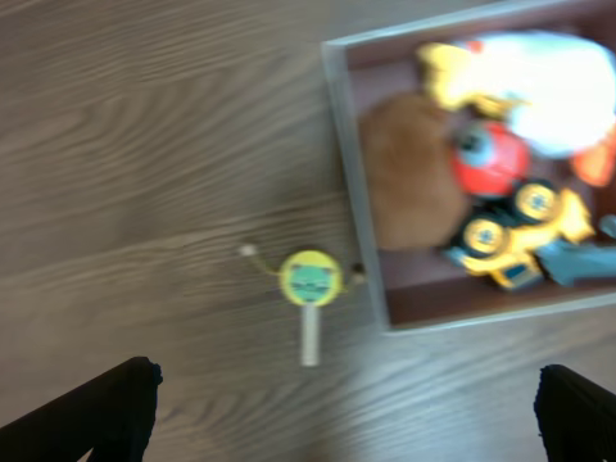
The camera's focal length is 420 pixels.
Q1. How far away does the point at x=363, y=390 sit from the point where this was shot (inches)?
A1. 15.2

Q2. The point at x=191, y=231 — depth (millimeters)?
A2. 380

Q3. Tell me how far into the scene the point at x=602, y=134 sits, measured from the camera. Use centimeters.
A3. 25.7

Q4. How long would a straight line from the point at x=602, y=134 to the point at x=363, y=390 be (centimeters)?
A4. 28.9

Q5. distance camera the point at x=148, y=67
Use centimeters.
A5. 35.9

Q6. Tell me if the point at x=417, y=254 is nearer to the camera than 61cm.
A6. Yes.

